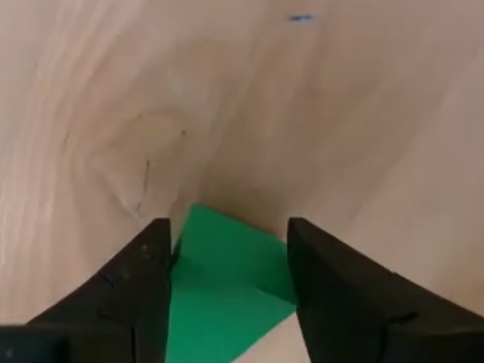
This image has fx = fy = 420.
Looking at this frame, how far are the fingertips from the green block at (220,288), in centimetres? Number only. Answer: 1.7
